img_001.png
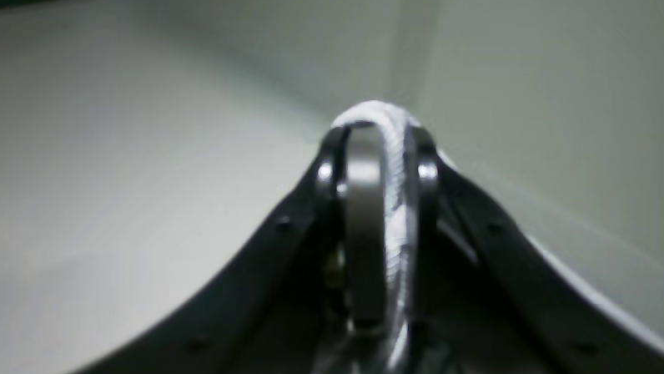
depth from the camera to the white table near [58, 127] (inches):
27
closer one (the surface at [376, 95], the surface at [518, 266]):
surface at [518, 266]
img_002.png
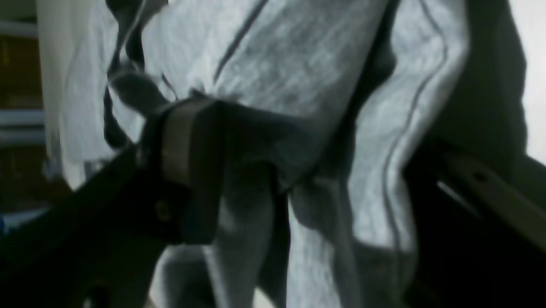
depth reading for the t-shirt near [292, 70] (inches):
3
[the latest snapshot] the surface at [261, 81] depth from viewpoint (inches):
3
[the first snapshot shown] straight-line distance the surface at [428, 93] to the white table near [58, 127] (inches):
21
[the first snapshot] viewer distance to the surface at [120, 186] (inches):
24
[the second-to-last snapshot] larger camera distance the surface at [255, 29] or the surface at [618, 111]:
surface at [255, 29]
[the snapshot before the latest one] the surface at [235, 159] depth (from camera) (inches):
27
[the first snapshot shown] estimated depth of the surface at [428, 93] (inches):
23
